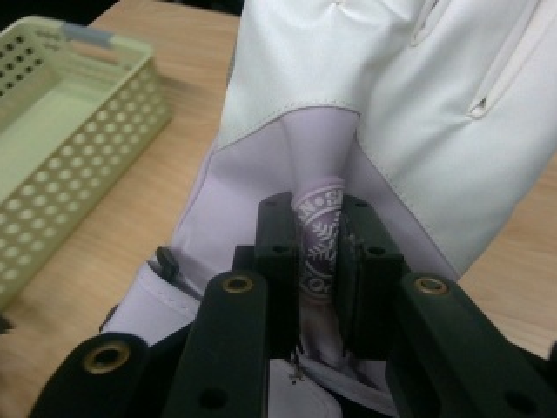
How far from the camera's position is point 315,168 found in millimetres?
95

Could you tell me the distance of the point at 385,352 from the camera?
0.253 ft

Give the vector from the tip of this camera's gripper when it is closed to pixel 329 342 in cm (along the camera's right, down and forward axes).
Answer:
(0.5, 2.5, -2.2)

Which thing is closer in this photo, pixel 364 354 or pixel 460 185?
pixel 364 354

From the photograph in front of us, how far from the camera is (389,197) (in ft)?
0.36

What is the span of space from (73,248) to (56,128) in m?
0.18

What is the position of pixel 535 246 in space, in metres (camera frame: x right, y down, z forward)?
(0.199, 0.029, 0.293)

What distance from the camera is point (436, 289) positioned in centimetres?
7.0

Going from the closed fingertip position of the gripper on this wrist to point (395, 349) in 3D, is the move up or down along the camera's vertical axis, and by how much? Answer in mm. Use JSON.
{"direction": "down", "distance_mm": 21}

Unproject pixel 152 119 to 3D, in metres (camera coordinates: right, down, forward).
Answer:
(-0.133, -0.094, 0.396)

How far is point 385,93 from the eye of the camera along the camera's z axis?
10.1cm

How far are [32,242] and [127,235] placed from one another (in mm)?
77

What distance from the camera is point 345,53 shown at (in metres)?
0.09

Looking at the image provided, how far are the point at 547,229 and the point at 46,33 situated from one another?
546mm

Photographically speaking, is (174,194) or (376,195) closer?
(376,195)

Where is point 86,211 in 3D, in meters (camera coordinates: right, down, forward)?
(-0.186, 0.002, 0.363)

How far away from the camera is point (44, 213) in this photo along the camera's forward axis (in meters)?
0.32

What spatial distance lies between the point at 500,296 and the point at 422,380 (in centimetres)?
25.6

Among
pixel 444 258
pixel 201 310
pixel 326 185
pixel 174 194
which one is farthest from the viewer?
pixel 174 194

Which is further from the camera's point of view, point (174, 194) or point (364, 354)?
point (174, 194)

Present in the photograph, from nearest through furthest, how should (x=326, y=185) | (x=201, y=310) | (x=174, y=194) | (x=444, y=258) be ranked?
(x=201, y=310) → (x=326, y=185) → (x=444, y=258) → (x=174, y=194)

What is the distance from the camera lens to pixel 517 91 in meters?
0.10

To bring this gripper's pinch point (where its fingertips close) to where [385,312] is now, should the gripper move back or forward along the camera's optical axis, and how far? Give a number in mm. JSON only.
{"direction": "back", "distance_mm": 37}

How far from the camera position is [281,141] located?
0.10 m

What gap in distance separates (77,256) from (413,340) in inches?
13.70

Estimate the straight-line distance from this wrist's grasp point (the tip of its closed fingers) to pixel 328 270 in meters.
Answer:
0.02
